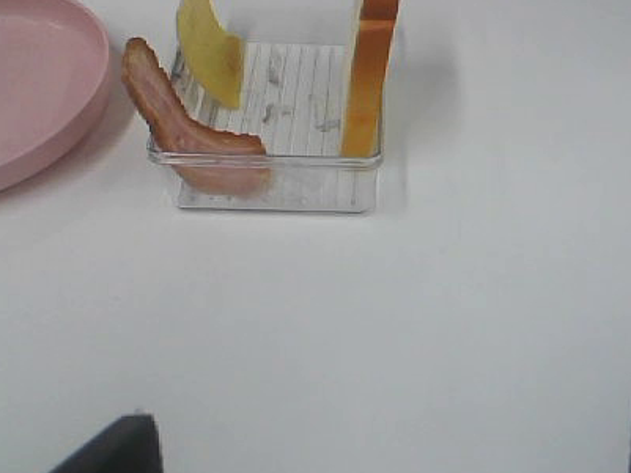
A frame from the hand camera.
Measure the straight-line distance from the spot at pixel (x=369, y=106) to the spot at pixel (x=630, y=278).
Options: 287 millimeters | 461 millimeters | 179 millimeters | 111 millimeters
=> 179 millimeters
Measure the straight-line distance from the spot at pixel (x=351, y=96) to the spot at pixel (x=428, y=458).
Options: 207 millimeters | 147 millimeters
=> 207 millimeters
Measure the straight-line distance from the spot at pixel (x=400, y=244) to the spot at pixel (x=261, y=153).
Options: 104 millimeters | 68 millimeters
=> 104 millimeters
700 millimeters — is the spot at pixel (x=369, y=106) closer than that to the camera?
Options: No | Yes
=> Yes
